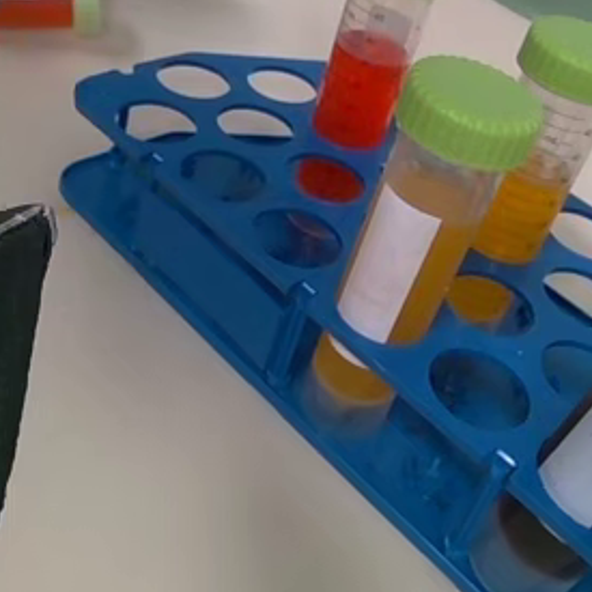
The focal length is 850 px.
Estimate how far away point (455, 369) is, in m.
0.250
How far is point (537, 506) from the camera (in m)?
0.206
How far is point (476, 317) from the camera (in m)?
0.268
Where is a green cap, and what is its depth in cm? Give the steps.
Pixel: (461, 110)
Endpoints: (405, 82), (532, 145)
Size in the image = √((532 − 405)² + (145 − 82)²) = 142 px
Physical size ≈ 3.4 cm
Distance from the camera = focal length × physical size ÷ size in the image = 850 × 3.4 ÷ 142 = 20.4 cm
